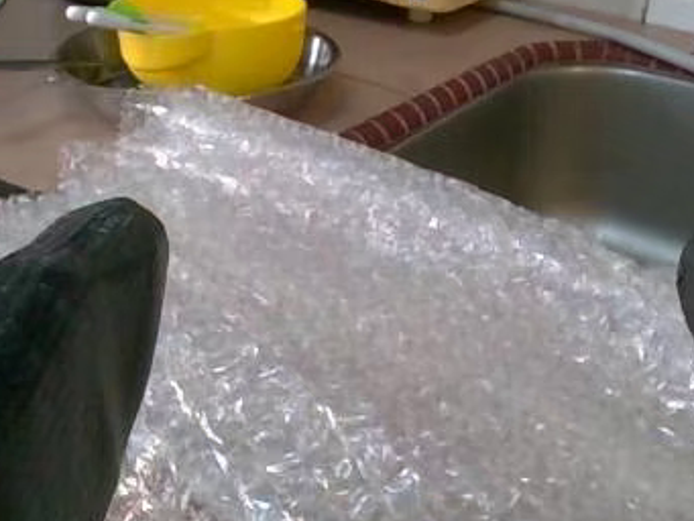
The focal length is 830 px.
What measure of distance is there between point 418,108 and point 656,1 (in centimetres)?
27.9

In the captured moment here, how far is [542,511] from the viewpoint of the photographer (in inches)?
7.67

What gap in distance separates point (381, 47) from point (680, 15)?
9.90 inches

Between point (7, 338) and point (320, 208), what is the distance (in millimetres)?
242

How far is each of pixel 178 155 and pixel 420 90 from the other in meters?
0.21

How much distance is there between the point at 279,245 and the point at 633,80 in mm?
393

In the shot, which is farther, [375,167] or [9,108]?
[9,108]

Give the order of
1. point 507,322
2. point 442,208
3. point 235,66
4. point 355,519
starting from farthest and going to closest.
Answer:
point 235,66
point 442,208
point 507,322
point 355,519

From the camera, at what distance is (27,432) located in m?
0.06

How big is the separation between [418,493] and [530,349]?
0.208 feet

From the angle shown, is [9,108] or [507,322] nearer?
[507,322]

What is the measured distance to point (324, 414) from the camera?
226mm

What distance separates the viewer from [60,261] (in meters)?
0.08

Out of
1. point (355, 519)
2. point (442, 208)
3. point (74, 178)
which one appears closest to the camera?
point (355, 519)

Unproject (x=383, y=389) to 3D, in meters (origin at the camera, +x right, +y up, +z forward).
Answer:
(0.010, -0.035, 0.232)

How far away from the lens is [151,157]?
1.139 feet

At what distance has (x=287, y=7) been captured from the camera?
471 mm

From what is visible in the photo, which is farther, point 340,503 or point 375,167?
point 375,167

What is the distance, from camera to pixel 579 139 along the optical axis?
0.61m

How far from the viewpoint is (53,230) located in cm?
8.7

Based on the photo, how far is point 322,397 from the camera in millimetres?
231

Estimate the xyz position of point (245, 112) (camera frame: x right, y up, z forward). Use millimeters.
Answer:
(-45, 65, 356)

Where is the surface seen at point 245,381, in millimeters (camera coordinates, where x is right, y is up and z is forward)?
(-29, -34, 238)
